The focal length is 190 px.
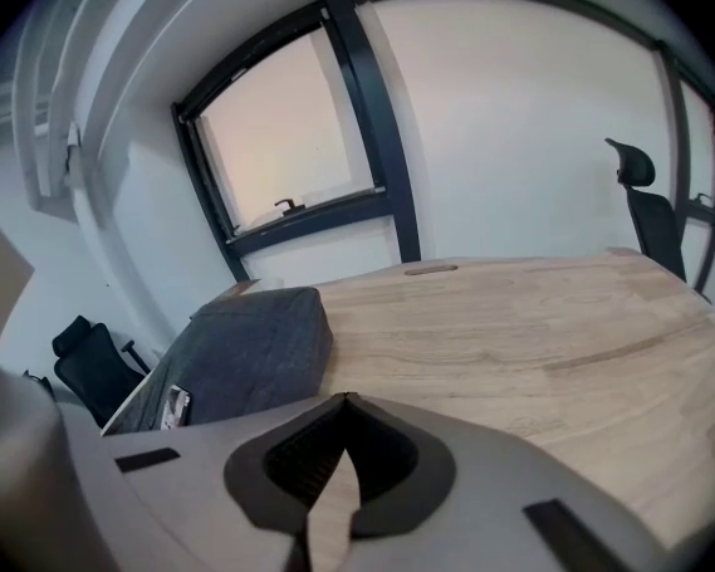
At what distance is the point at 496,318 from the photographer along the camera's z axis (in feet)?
0.79

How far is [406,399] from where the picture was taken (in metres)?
0.18

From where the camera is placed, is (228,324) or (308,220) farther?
(308,220)

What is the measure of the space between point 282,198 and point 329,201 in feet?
0.79

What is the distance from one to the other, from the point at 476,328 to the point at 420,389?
0.12 metres

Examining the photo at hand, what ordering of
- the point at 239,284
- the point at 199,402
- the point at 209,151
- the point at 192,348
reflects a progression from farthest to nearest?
the point at 209,151
the point at 239,284
the point at 192,348
the point at 199,402

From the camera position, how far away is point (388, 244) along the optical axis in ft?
2.46

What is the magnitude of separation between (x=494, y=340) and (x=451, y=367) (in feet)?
0.24

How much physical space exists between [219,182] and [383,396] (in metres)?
1.15

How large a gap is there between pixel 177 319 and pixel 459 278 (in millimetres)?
1538

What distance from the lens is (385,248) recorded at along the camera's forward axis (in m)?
0.76

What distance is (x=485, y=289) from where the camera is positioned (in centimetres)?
30.9

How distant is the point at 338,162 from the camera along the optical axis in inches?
26.54

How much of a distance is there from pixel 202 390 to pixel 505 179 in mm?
941

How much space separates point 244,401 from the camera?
16.1 centimetres

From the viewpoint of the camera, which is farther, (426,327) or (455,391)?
(426,327)

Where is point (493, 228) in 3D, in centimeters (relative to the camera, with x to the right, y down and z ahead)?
(50.6, -22.2, 61.9)

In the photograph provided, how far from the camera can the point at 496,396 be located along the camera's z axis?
0.490 feet

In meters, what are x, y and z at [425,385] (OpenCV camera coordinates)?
(0.076, 0.109, 0.189)

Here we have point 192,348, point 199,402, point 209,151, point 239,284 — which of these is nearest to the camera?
point 199,402

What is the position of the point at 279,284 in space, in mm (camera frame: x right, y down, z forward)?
(-249, -6, 579)

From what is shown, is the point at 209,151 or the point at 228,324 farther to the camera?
the point at 209,151

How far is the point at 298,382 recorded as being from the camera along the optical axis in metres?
0.18
